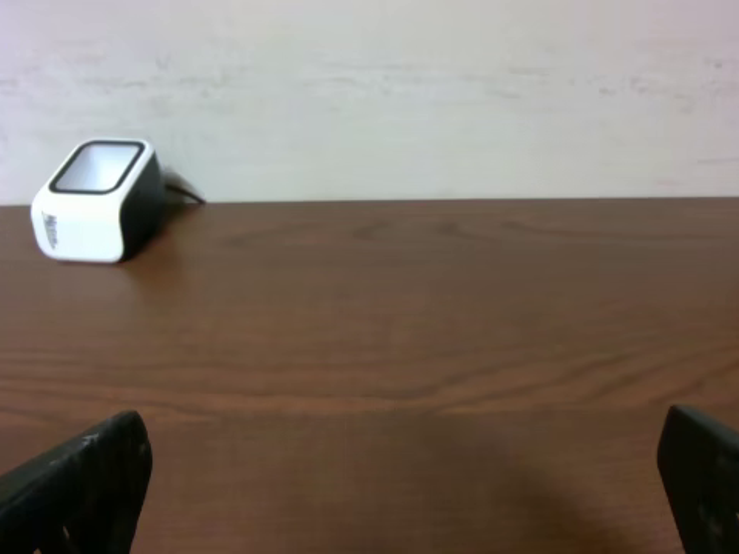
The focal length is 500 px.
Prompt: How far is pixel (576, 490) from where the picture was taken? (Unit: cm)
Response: Around 26.0 cm.

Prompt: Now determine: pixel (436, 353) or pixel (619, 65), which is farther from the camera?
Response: Pixel (619, 65).

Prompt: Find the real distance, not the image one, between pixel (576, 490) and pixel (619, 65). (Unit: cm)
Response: Around 45.7 cm.

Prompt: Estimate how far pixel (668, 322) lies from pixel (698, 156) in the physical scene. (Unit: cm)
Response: Around 30.0 cm.

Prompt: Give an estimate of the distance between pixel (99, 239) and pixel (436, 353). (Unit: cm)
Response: Around 32.9 cm.

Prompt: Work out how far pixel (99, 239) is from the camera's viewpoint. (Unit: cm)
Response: Around 47.1 cm.

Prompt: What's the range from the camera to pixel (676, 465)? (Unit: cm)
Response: Around 8.6 cm.

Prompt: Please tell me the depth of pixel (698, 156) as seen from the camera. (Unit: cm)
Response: Around 56.7 cm.

